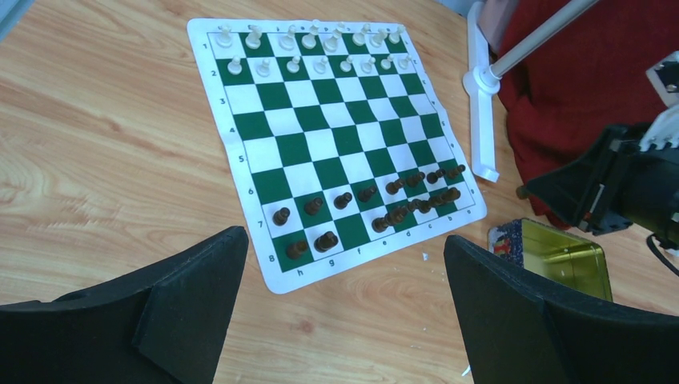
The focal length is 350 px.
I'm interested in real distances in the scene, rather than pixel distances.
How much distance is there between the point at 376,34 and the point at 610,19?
0.30 metres

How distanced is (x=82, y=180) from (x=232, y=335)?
0.638ft

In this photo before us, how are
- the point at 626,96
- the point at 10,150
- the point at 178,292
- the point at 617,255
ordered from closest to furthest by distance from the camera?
the point at 178,292, the point at 10,150, the point at 626,96, the point at 617,255

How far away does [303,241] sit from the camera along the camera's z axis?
0.36m

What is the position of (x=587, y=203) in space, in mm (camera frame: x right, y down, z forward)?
(223, 7, 315)

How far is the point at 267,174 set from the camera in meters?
0.38

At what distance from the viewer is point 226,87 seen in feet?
1.29

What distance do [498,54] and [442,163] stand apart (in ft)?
0.86

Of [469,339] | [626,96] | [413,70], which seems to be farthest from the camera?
[413,70]

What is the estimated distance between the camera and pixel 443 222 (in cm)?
46.0

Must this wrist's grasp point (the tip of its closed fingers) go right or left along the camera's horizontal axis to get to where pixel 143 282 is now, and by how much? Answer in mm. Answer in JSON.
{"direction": "left", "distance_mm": 49}

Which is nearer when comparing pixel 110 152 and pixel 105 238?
pixel 105 238

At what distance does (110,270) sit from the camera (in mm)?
294

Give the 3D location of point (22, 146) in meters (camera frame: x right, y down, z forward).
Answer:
(-0.280, -0.042, 0.296)

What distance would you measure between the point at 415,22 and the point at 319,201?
1.271 ft

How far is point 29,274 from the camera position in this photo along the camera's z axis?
0.27 m

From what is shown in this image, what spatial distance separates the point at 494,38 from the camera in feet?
1.95

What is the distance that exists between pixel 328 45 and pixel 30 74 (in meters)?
0.33

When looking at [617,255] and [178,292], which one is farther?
[617,255]

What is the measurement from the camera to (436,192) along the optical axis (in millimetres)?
472

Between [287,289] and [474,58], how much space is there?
1.628ft

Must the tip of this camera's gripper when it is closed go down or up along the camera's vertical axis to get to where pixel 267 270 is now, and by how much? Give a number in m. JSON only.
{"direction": "down", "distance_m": 0.056}

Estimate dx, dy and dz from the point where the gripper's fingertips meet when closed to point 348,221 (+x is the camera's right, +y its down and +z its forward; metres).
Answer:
(0.005, 0.011, 0.252)

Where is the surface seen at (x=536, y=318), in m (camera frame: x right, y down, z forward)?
(0.042, 0.027, 0.076)

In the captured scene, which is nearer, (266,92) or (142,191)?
(142,191)

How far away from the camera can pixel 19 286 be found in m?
0.27

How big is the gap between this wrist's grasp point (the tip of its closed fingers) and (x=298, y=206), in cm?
23.9
